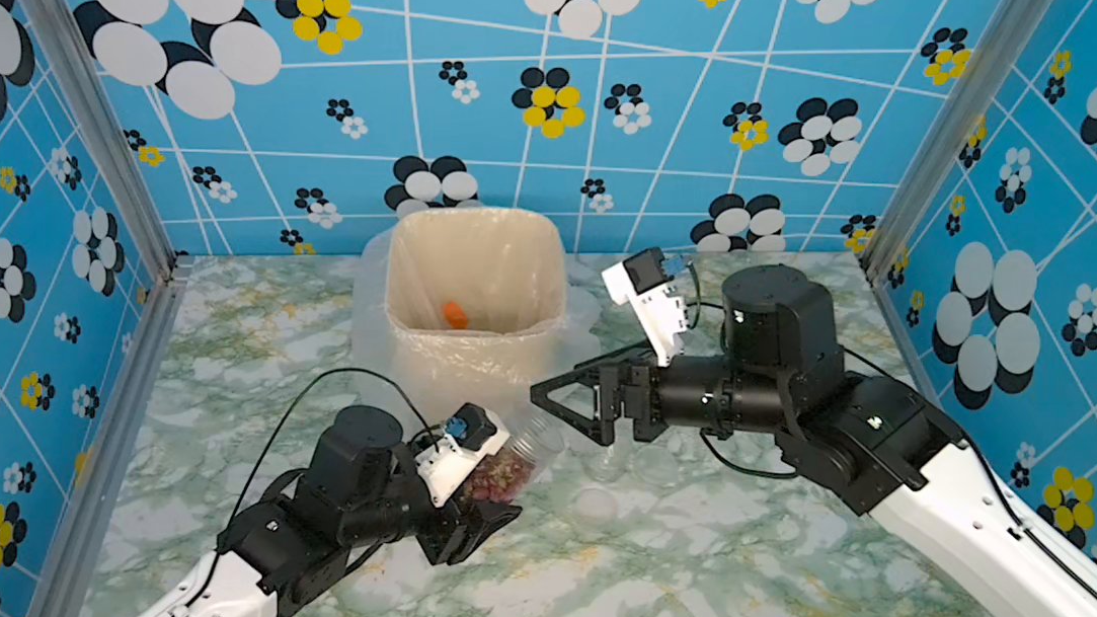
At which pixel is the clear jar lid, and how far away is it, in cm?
(594, 504), 96.0 cm
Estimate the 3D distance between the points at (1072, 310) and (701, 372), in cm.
60.5
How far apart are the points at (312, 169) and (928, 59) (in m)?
0.87
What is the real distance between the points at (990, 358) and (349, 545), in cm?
89.0
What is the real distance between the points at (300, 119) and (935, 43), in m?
0.86
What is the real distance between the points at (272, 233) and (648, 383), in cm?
83.8
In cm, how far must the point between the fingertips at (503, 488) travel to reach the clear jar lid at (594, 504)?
24.9
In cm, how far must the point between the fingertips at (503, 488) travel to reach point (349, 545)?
20.5
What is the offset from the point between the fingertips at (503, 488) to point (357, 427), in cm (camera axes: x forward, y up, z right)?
-15.2, 8.3, -12.5
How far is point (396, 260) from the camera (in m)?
0.89
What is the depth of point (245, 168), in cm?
112.6
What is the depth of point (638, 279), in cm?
59.3
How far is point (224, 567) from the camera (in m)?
0.54
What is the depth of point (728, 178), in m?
1.15
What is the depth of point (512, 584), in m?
0.90
